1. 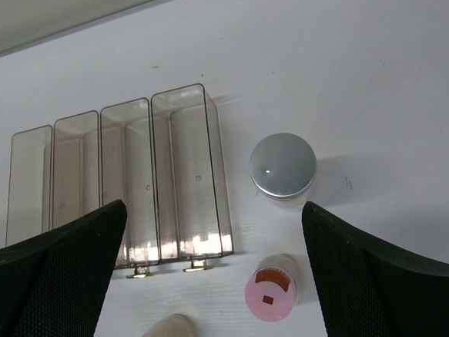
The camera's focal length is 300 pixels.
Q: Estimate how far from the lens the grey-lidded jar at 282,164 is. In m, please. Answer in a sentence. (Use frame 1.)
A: From the lens, the grey-lidded jar at 282,164 is about 0.261 metres away.
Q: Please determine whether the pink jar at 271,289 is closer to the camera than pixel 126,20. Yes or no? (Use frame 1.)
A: Yes
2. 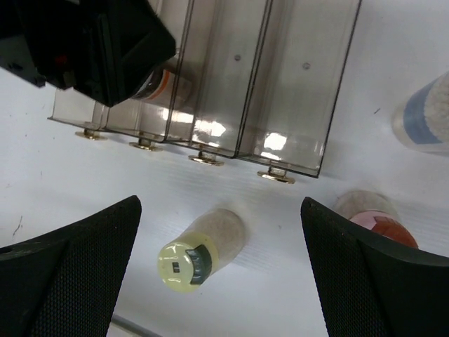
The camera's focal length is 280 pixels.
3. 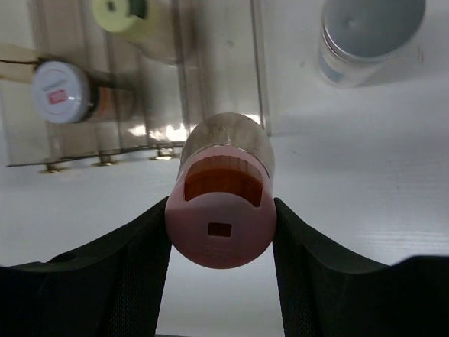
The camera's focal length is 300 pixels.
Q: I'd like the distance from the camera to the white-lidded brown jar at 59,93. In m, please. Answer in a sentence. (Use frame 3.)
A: The white-lidded brown jar at 59,93 is at a depth of 0.302 metres.
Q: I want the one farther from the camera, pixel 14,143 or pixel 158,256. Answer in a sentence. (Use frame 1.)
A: Comparing pixel 14,143 with pixel 158,256, the object at greater depth is pixel 14,143.
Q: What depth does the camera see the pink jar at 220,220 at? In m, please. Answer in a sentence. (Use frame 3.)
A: The camera's distance to the pink jar at 220,220 comes out to 0.121 metres.
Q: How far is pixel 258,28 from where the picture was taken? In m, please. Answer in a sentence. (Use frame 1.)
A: The estimated depth of pixel 258,28 from the camera is 0.467 metres.
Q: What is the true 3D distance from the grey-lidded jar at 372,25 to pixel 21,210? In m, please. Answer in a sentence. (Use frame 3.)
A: A straight line from the grey-lidded jar at 372,25 to pixel 21,210 would be 0.519 metres long.
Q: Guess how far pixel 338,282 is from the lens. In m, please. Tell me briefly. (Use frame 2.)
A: Along the camera's viewing axis, pixel 338,282 is 0.095 metres out.
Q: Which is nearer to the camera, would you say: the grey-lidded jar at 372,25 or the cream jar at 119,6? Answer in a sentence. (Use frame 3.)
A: Measured from the camera, the closer of the grey-lidded jar at 372,25 and the cream jar at 119,6 is the grey-lidded jar.
